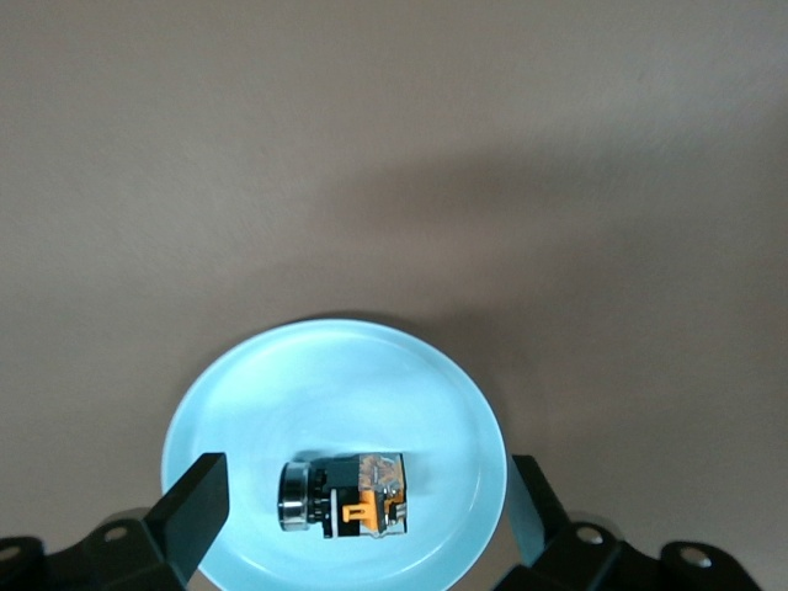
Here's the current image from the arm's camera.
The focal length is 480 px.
### tcp to the blue plate seen at 313,387 along the approach axis, how far
Roughly is fine.
Roughly 10 cm ahead of the tips.

### Does the ray from the fingers go within 2 cm of the blue plate seen at 313,387? Return a boolean.
False

